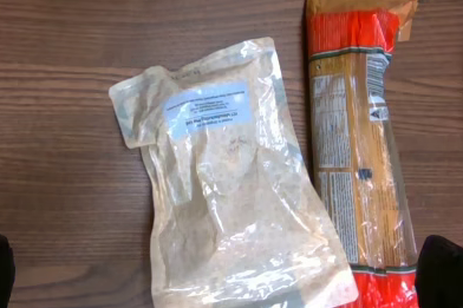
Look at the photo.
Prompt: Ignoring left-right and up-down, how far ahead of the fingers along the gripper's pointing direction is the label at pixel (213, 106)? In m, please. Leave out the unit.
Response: 0.21

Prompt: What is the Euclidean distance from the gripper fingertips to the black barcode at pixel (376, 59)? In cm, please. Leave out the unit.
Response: 27

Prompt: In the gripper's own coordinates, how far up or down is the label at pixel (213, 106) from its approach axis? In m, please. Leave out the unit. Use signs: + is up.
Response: -0.05

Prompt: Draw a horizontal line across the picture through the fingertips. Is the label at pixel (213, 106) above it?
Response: yes

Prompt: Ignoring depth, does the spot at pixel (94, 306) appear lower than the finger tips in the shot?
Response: yes

